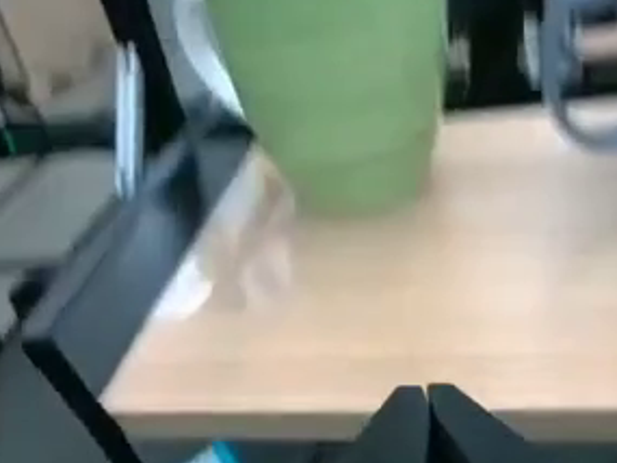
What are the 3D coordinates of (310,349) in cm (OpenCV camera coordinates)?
(0.1, 3.7, 22.0)

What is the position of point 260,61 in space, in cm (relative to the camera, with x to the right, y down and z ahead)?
(-1.6, -5.8, 25.1)

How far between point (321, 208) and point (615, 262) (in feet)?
0.387

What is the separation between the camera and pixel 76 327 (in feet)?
0.697

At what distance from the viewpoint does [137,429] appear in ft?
0.716

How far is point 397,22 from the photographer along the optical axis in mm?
240

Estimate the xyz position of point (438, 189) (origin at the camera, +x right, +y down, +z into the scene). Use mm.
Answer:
(53, -17, 287)

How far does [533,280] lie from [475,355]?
0.039 metres

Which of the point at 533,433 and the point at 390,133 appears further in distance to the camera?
the point at 390,133

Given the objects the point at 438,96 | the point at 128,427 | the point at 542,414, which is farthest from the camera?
the point at 438,96

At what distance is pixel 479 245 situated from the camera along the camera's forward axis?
9.76 inches

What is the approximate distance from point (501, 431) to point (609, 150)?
0.747 ft

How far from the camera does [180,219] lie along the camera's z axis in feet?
0.921

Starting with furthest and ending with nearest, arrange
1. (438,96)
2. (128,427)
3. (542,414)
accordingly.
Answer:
(438,96) → (128,427) → (542,414)

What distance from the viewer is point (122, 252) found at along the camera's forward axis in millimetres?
238

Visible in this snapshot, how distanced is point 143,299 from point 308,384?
76 millimetres

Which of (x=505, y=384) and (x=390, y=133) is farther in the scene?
(x=390, y=133)

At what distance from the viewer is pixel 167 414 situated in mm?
212

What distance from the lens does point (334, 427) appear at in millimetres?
199

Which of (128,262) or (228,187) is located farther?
(228,187)

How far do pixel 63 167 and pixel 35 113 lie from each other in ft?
0.366

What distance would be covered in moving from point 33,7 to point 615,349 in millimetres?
3786

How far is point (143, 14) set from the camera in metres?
0.748
